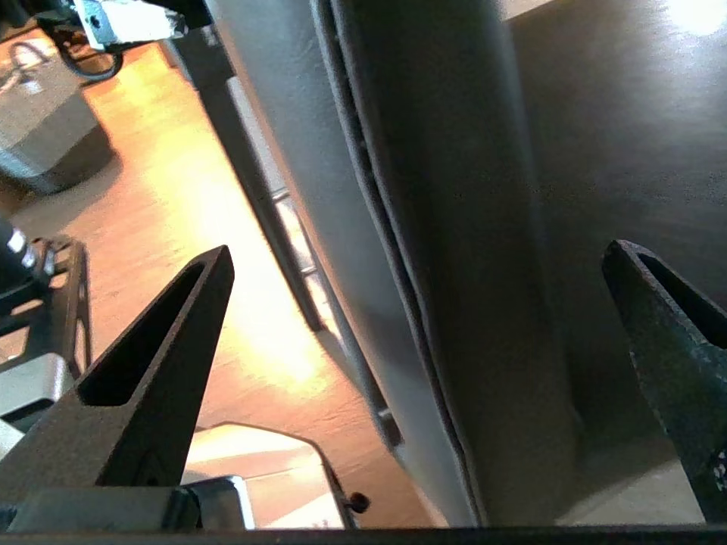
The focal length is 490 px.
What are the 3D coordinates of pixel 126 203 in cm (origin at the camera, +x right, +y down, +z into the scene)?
(-77.1, -22.6, 161.4)

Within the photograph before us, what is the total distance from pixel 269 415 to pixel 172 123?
1.537 m

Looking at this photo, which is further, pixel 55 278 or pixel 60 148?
pixel 60 148

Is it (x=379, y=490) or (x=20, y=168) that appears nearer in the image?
(x=379, y=490)

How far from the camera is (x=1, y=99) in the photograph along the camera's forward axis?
1.598 meters

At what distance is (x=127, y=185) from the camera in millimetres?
1703

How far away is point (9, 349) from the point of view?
0.477m

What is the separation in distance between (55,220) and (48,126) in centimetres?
33.8

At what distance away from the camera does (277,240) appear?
0.845 metres

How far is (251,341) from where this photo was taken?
1027mm

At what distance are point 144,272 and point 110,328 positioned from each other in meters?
0.186

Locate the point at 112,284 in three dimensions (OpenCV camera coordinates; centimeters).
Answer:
(-66.0, 3.3, 130.3)

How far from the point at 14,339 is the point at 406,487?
1.789 ft

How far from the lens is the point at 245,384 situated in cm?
94.5

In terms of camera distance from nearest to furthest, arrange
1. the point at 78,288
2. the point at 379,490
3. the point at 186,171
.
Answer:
the point at 78,288, the point at 379,490, the point at 186,171

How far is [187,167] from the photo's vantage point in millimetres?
1684

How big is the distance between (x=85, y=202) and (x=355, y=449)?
141.3 cm

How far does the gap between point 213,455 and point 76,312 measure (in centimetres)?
24.5

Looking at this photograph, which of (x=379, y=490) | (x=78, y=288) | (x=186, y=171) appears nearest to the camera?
(x=78, y=288)

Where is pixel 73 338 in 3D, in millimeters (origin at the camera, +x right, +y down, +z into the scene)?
(-283, 65, 485)

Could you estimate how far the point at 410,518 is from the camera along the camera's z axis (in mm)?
698

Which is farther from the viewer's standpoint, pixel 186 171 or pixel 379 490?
pixel 186 171

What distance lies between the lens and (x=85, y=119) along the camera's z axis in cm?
182.8
